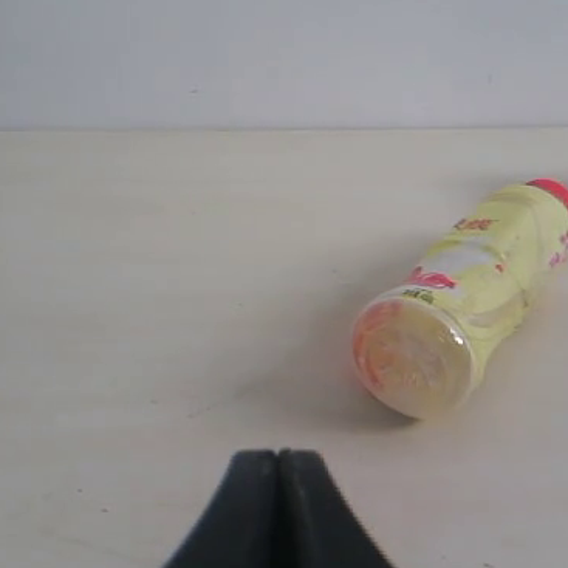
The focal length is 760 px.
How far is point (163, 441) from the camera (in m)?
0.356
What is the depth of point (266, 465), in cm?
10.9
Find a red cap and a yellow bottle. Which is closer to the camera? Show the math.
Red cap: pixel (548, 184), depth ≈ 48.2 cm
Yellow bottle: pixel (424, 339), depth ≈ 32.6 cm
Comparison: 32.6 < 48.2
Answer: yellow bottle
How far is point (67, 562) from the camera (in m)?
0.303
